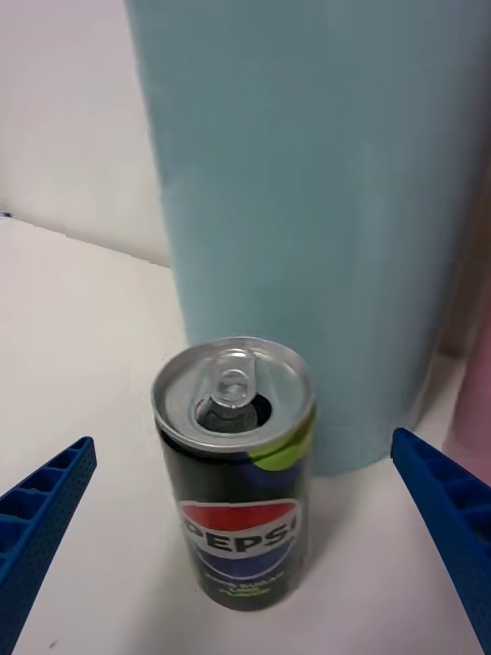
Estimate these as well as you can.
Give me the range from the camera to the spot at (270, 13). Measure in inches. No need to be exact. 4 inches.
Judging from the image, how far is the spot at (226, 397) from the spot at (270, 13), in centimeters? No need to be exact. 11 centimeters.
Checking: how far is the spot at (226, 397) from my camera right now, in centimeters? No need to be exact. 13 centimeters.
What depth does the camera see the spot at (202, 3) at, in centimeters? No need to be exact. 11 centimeters.
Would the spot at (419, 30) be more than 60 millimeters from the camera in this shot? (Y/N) Y.
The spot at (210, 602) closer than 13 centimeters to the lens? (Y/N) N.
